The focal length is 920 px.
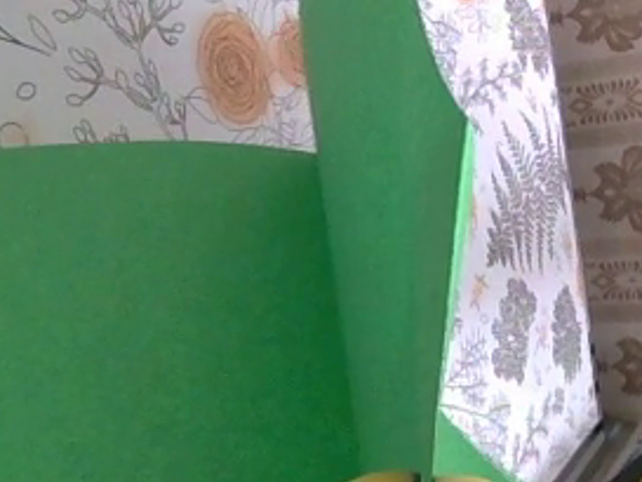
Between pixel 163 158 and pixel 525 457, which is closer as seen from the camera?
pixel 163 158

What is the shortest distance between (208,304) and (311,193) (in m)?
0.031

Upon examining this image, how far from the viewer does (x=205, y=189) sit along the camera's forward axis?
188 mm

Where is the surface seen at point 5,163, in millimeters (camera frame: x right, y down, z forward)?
(-67, -17, 201)

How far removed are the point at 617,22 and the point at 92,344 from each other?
1.938 feet

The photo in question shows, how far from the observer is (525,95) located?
1.819ft

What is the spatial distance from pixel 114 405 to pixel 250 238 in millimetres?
40

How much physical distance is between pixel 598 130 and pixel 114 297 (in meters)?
0.579

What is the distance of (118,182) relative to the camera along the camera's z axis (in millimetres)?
191

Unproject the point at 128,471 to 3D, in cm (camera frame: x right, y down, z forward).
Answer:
(-3.0, 3.6, 15.1)

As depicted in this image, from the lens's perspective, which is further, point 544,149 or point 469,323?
point 544,149

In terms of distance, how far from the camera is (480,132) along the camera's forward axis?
0.494m

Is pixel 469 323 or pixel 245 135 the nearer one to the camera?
pixel 245 135

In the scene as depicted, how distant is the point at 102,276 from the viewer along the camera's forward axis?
17.7cm

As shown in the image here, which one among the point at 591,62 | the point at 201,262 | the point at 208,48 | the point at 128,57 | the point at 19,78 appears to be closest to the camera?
the point at 201,262

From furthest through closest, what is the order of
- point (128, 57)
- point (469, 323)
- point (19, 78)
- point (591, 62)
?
point (591, 62) → point (469, 323) → point (128, 57) → point (19, 78)

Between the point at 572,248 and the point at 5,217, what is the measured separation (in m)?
0.483

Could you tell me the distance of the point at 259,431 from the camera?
5.92 inches

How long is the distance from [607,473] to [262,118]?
1.427ft

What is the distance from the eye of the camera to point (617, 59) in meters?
0.669

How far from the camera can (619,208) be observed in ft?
2.262

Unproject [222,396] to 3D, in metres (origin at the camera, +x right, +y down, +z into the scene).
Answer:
(-0.016, 0.026, 0.156)

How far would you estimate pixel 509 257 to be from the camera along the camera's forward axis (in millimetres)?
515
